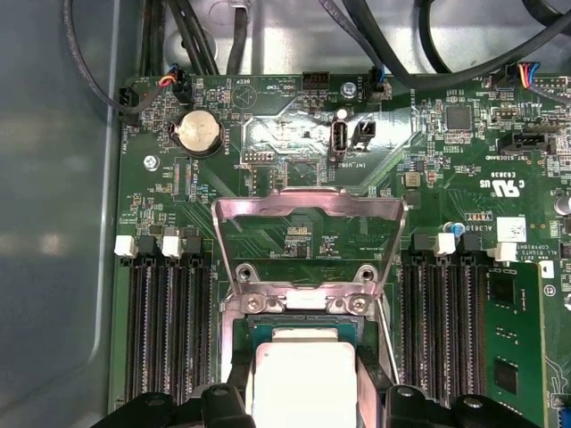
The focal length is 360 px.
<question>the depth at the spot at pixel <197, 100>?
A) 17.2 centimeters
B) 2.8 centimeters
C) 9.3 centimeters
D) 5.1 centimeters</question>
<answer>A)</answer>
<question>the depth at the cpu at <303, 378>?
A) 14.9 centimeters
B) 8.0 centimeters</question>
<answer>A)</answer>
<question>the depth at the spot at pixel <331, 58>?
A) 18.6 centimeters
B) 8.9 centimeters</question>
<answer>A)</answer>
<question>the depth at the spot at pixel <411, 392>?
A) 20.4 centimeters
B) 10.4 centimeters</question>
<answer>B)</answer>
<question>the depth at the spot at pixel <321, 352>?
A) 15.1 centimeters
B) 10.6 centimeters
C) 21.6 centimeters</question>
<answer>A)</answer>
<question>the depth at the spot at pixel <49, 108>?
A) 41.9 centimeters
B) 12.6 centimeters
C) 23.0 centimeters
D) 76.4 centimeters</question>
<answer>B)</answer>
